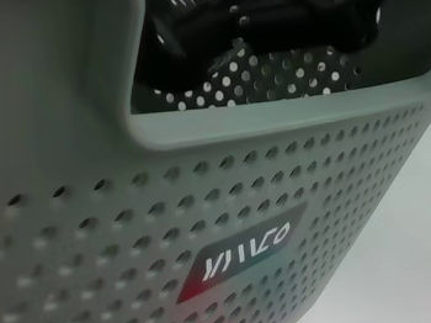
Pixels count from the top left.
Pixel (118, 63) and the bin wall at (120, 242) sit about 5.9cm from each other.
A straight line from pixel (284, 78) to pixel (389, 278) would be 14.7cm long.
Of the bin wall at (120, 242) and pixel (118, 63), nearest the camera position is pixel (118, 63).
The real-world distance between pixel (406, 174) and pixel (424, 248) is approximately 11.7cm.
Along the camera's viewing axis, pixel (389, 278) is 47.0cm out.
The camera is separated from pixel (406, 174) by 62.8cm.
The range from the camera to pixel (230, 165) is 19.2cm.
